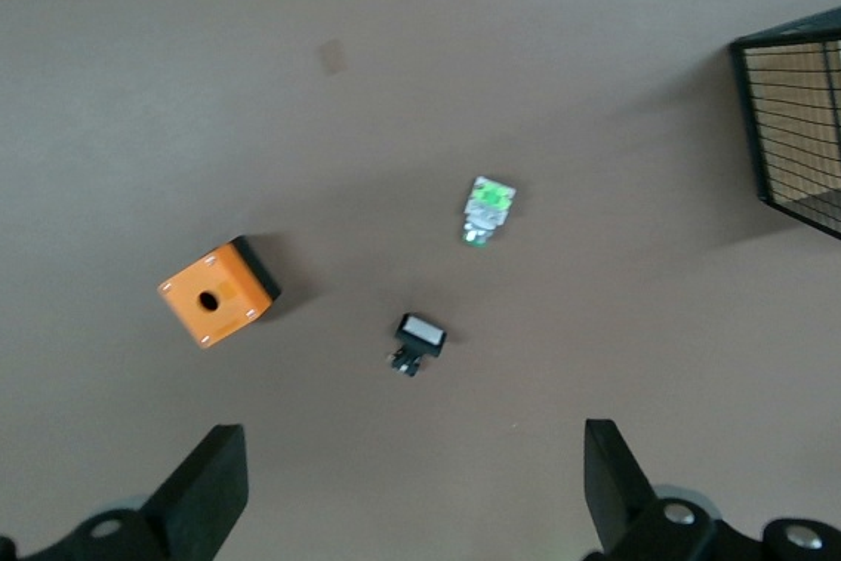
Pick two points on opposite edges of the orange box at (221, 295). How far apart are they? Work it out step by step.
Real size ≈ 7.7 cm
Edges: (199, 259), (242, 327)
Size in the image = sqrt((242 - 199)^2 + (327 - 259)^2) = 80 px
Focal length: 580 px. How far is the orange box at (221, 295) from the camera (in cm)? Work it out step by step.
Distance from the camera = focal length * real size / size in the image = 580 * 7.7 / 80 = 55.8 cm
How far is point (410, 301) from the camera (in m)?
0.606
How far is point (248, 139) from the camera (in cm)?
57.4
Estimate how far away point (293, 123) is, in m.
0.567
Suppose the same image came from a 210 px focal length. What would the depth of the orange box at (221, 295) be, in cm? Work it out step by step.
Distance from the camera = focal length * real size / size in the image = 210 * 7.7 / 80 = 20.2 cm
